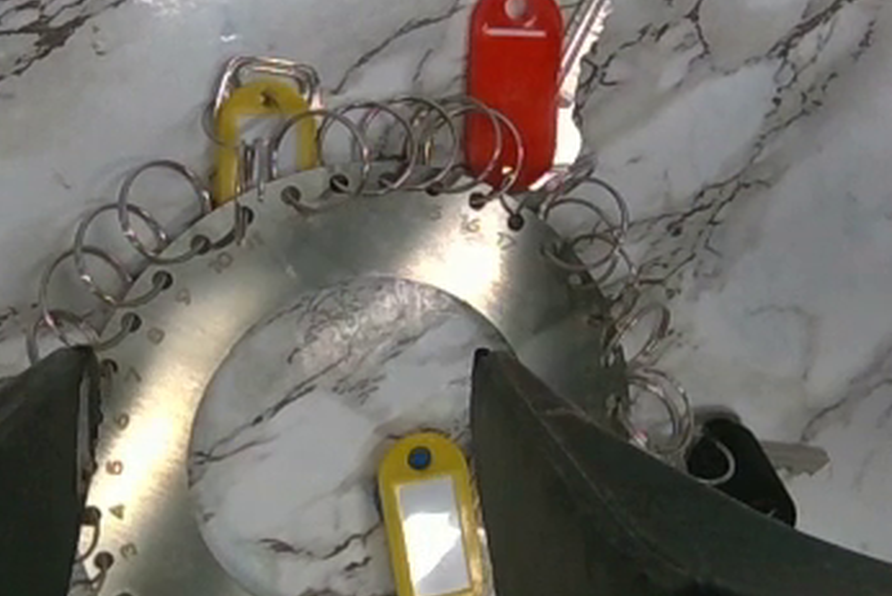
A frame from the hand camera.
[request] After rotating the picture a whole turn, is the yellow key at <256, 101> on the left or right of the red tag at <514, 45>?
[reply] Left
[request] If I put my fingers on the left side of the yellow tag at <429, 504>, from the camera's view, are they between the yellow tag at <429, 504> and the yellow key at <256, 101>?
[reply] Yes
